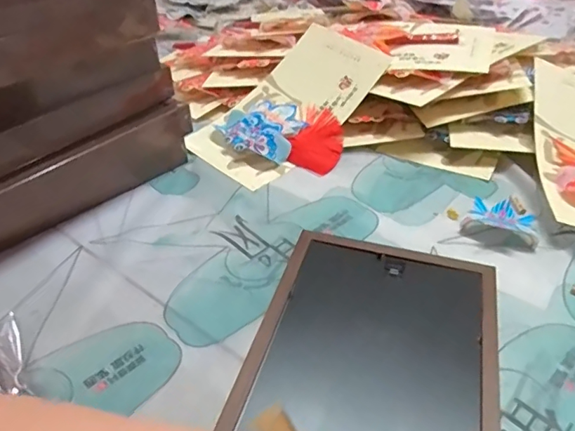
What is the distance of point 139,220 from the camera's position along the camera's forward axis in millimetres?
610

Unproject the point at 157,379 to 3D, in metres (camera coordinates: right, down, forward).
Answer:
(-0.116, 0.147, 0.436)

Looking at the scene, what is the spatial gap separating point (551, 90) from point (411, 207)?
0.31m

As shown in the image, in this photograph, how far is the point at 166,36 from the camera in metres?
1.14

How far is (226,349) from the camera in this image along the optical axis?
1.494ft

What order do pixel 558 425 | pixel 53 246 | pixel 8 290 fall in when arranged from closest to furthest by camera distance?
pixel 558 425 → pixel 8 290 → pixel 53 246

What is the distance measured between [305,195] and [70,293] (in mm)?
307

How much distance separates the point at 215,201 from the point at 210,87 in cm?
30.5

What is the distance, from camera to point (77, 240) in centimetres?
58.2

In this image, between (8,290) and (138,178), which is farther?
(138,178)

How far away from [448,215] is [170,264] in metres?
0.35

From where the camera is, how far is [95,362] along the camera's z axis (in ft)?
1.46

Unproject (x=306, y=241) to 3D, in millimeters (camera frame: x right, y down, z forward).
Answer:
(20, 28, 501)

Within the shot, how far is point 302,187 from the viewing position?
2.174 ft

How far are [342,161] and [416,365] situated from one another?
0.38 meters

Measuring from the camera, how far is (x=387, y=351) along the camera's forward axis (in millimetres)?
400

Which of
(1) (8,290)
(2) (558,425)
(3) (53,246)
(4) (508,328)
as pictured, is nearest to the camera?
(2) (558,425)

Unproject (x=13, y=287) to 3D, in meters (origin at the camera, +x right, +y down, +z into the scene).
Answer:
(-0.292, 0.077, 0.523)

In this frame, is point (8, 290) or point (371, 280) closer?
point (371, 280)

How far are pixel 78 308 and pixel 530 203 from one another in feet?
1.86

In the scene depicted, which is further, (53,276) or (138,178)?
(138,178)

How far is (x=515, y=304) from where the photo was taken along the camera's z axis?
0.50 meters

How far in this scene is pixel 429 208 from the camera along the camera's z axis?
2.043 feet
